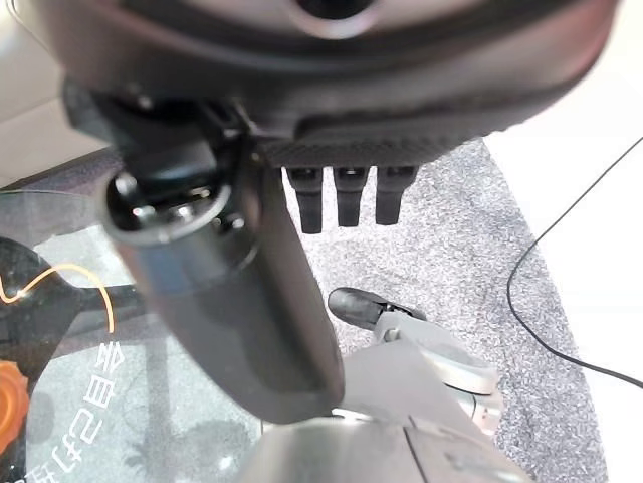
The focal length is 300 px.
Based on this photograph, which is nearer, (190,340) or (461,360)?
(190,340)

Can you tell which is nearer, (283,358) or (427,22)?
(427,22)

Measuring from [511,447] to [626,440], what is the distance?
181 millimetres

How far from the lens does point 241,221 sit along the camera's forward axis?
2.28 inches

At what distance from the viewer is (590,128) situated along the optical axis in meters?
0.579

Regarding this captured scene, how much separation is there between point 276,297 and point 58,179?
824 millimetres

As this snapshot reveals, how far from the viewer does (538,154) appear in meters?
0.583

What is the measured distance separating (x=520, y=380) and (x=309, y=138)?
616mm

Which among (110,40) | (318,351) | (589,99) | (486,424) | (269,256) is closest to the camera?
(110,40)

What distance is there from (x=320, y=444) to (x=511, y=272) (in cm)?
57.1

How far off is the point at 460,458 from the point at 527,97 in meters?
0.097

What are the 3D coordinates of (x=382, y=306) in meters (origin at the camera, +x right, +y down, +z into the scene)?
(0.114, 0.102, 0.545)

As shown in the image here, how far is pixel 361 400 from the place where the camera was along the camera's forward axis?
123 millimetres

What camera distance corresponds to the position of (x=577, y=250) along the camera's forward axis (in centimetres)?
53.9

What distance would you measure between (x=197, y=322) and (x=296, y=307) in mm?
24

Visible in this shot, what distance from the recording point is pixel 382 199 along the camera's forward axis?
5.31 inches

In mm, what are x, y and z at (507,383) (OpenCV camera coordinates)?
(321, 227, 513)

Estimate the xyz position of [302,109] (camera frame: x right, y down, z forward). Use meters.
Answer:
(-0.003, -0.024, 0.052)

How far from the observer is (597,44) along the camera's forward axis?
4.8 centimetres

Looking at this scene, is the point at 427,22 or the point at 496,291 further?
the point at 496,291

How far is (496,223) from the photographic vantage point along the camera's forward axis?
569 mm

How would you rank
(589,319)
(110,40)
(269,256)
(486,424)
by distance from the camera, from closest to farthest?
(110,40) → (269,256) → (486,424) → (589,319)

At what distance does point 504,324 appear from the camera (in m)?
0.533
